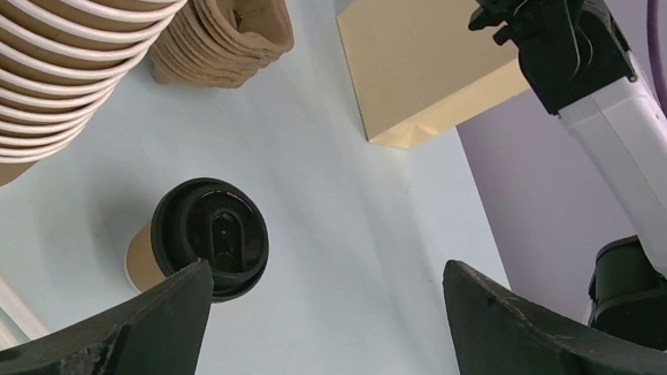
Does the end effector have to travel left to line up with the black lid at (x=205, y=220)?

yep

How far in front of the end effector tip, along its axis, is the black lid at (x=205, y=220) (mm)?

115mm

